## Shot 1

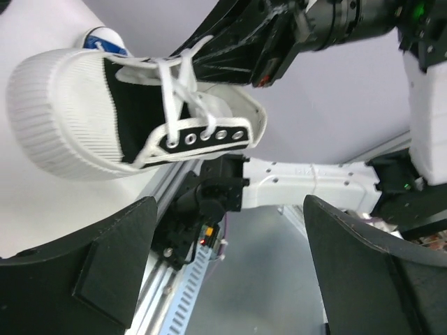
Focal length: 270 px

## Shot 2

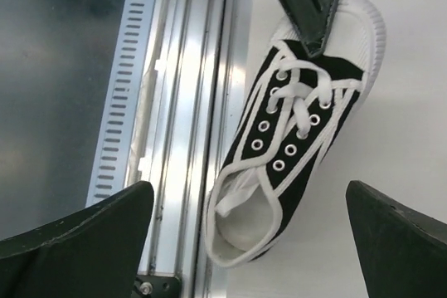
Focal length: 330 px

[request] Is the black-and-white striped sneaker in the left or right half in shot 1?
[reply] Left
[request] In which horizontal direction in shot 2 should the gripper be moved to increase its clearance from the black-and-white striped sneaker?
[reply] Left
